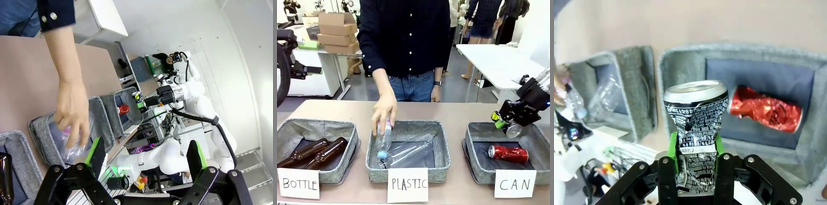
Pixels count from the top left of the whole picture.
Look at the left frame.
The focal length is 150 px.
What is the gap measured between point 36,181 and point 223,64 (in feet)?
11.507

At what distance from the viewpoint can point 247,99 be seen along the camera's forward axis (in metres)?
2.864

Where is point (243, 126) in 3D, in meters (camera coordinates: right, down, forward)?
(2.525, 0.516, 3.027)

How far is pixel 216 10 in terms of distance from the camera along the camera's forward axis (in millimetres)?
2607

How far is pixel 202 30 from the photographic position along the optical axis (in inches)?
111.99

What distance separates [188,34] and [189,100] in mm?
2812

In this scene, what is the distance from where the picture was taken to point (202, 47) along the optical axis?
2.949m

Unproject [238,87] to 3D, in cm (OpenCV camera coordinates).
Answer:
(224.6, -38.3, 287.7)

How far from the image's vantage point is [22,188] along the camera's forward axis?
292mm

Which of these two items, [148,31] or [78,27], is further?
[148,31]

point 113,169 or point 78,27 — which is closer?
point 113,169

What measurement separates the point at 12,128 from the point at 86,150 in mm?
302

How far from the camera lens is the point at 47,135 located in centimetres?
35.1

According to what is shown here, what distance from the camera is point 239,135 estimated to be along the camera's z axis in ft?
10.175

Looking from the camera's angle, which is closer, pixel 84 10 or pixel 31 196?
pixel 31 196

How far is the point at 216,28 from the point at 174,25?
3.082ft

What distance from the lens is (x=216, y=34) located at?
2.771 m

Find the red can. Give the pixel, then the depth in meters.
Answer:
(123, 110), 0.873 meters
